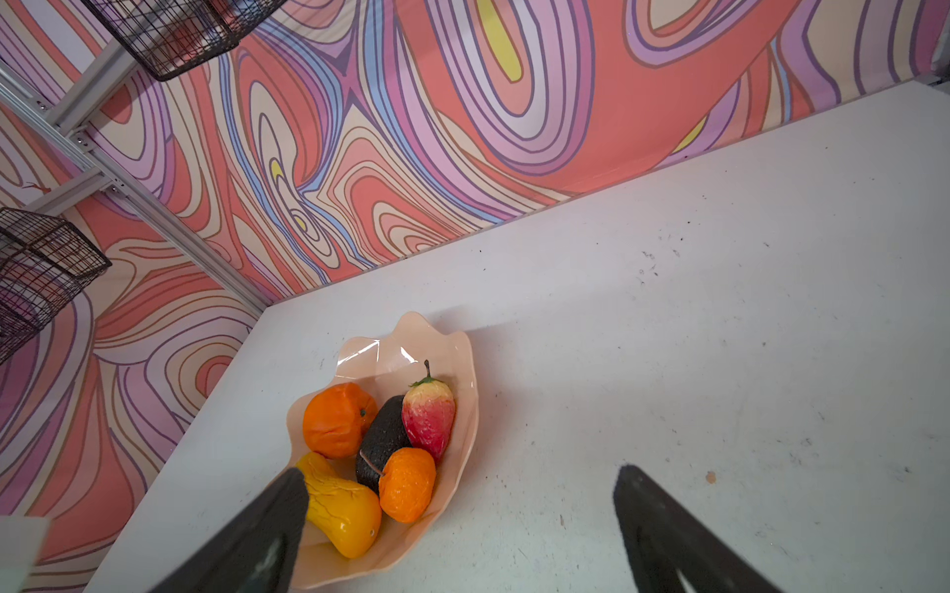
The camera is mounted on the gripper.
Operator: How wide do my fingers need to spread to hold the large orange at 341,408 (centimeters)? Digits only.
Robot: 6.8
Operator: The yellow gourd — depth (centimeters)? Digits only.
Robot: 27.0
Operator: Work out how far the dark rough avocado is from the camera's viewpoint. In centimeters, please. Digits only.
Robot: 33.1
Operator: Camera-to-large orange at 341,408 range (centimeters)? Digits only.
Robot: 34.6
